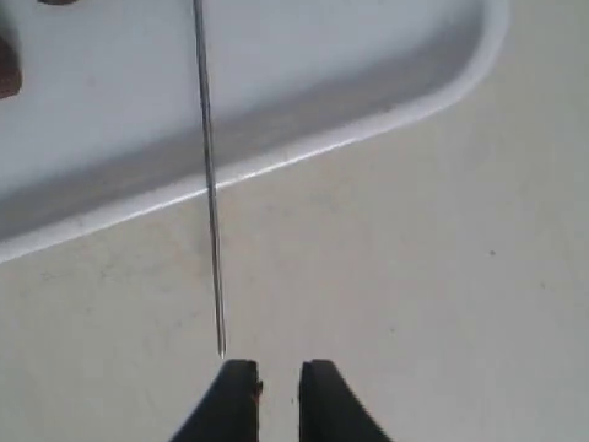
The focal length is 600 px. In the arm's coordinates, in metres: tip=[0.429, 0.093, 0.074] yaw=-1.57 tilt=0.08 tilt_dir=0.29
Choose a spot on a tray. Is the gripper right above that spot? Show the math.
Tray: at (330, 57)
Where the gripper would land: (279, 261)
Offset right in the picture ≈ 0.014 m
Offset up in the picture ≈ 0.066 m
Picture right, in the arm's axes = (cos(yaw), sin(yaw)) = (cos(-1.57), sin(-1.57)) = (0.001, -1.000)
Picture up, in the arm's axes = (-sin(yaw), cos(yaw)) = (1.000, 0.001)
Move = offset right * picture right + offset up * picture up = 0.014 * (0.001, -1.000) + 0.066 * (1.000, 0.001) = (0.066, -0.014) m
New position = tip + move = (0.429, 0.093) + (0.066, -0.014) = (0.495, 0.079) m
Distance to move = sqrt(0.066^2 + (-0.014)^2) = 0.067 m
Lined up (within 0.02 m)? 0.067 >= 0.02, so no
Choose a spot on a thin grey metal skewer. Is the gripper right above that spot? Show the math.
Thin grey metal skewer: at (219, 300)
Where the gripper would land: (279, 261)
Offset right in the picture ≈ -0.021 m
Offset up in the picture ≈ -0.015 m
Picture right, in the arm's axes = (cos(yaw), sin(yaw)) = (cos(-1.57), sin(-1.57)) = (0.001, -1.000)
Picture up, in the arm's axes = (-sin(yaw), cos(yaw)) = (1.000, 0.001)
Move = offset right * picture right + offset up * picture up = -0.021 * (0.001, -1.000) + (-0.015) * (1.000, 0.001) = (-0.015, 0.021) m
New position = tip + move = (0.429, 0.093) + (-0.015, 0.021) = (0.414, 0.114) m
Distance to move = sqrt((-0.015)^2 + 0.021^2) = 0.026 m
Lined up (within 0.02 m)? 0.026 >= 0.02, so no
